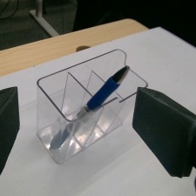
**Question:** How far is the spot at <47, 45> located from the spot at <163, 152>? In centimetres, please. Return JSON.
**Answer:** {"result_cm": 40.4}

**Question:** What's the camera's distance to the spot at <163, 152>? In centimetres, please. Return JSON.
**Answer:** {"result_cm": 9.2}

**Question:** From the camera, how far is the spot at <29, 108>? In centimetres, please. Return JSON.
**Answer:** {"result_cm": 28.4}

**Question:** Estimate the camera's range to the spot at <181, 54>. In centimetres, please. Return JSON.
**Answer:** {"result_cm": 49.4}

**Question:** Answer this for the image: the spot at <49, 73> closer to the camera than the spot at <128, 165>? Return JSON.
**Answer:** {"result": false}

**Question:** camera to the spot at <63, 166> distance pls
In centimetres, please. Return JSON.
**Answer:** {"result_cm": 24.0}

